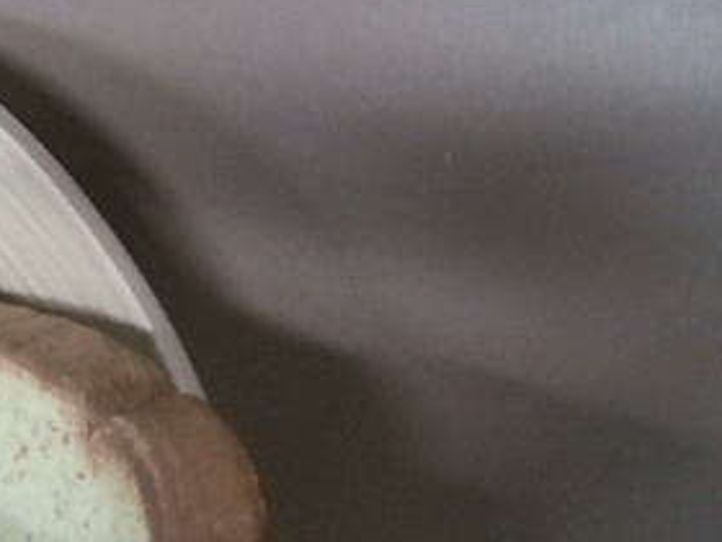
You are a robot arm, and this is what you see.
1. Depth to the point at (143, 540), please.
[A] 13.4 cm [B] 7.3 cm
A
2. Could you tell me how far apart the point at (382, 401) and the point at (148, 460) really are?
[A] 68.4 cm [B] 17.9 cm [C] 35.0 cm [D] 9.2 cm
D
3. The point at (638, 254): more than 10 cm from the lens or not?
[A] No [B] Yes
B
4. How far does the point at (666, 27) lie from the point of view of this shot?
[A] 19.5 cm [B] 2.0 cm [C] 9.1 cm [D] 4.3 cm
A
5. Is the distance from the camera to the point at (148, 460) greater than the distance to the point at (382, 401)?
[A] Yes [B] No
B
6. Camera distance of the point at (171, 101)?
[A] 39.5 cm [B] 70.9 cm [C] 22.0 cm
C
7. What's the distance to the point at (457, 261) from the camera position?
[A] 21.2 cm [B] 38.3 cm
A
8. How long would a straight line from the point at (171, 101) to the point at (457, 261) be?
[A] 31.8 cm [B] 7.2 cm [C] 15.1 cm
B
